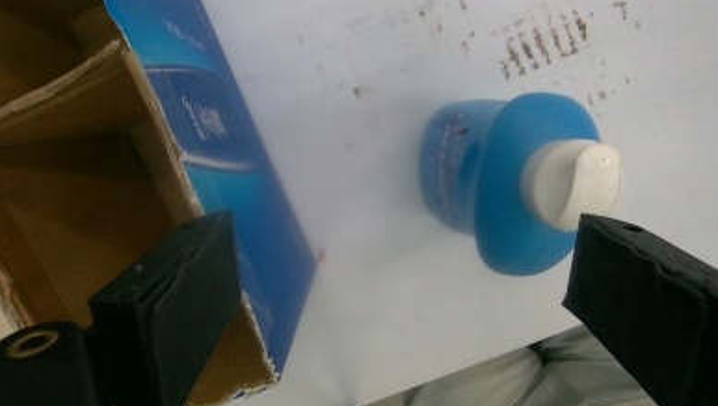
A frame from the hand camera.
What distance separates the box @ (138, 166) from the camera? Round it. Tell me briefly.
Looks like 31 centimetres.

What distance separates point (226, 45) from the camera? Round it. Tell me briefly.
Looks like 31 centimetres.

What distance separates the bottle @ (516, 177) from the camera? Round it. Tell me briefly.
Looks like 16 centimetres.

